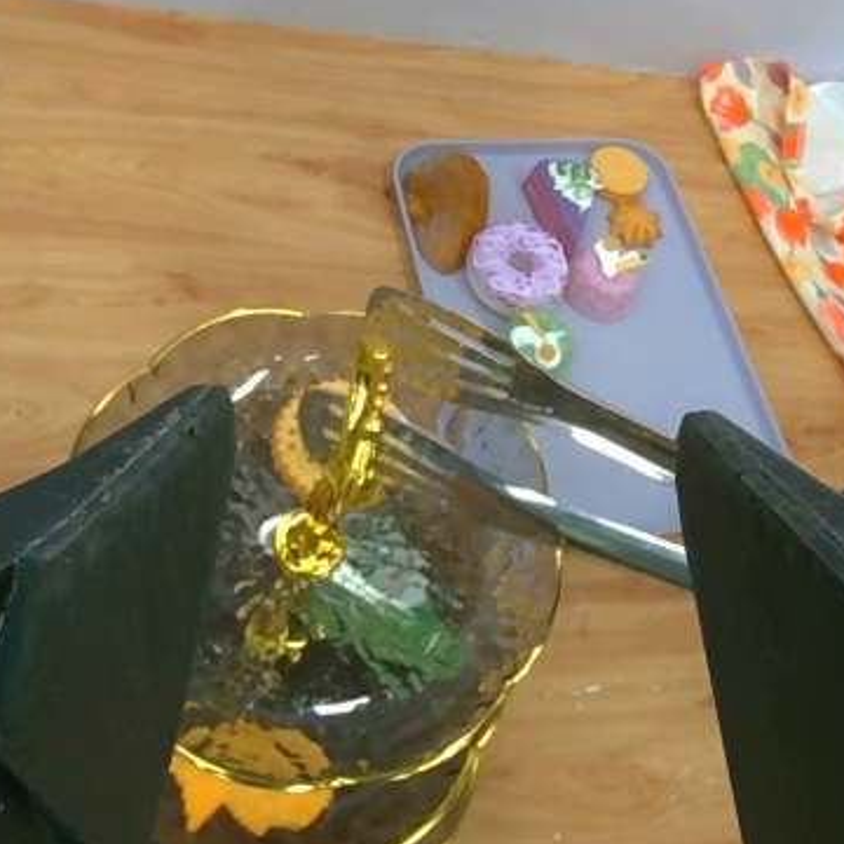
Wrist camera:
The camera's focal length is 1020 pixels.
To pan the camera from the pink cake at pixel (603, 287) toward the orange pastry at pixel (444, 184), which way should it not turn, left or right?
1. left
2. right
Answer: 2.
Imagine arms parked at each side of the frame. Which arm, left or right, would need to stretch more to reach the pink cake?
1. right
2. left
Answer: 2.
